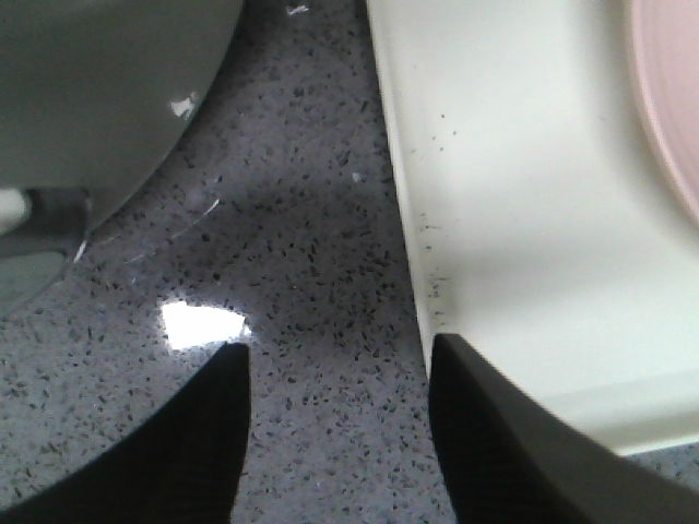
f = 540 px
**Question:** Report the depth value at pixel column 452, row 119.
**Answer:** 0.174m

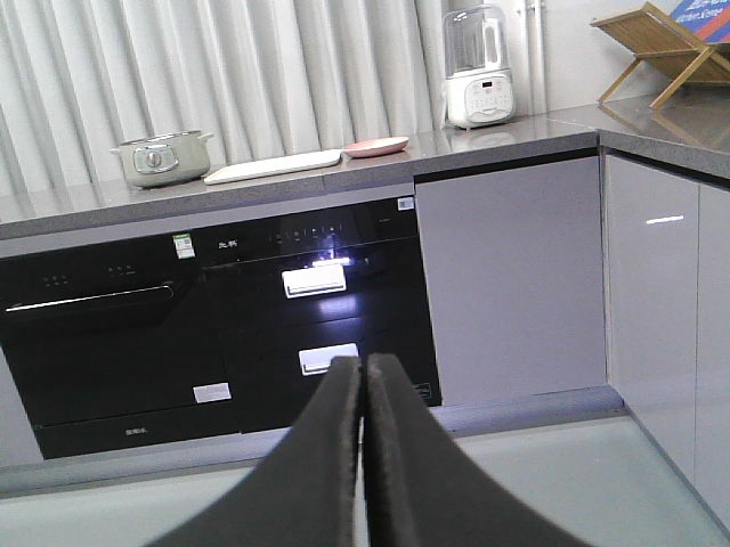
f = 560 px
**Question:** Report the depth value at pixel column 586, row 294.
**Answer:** 1.538m

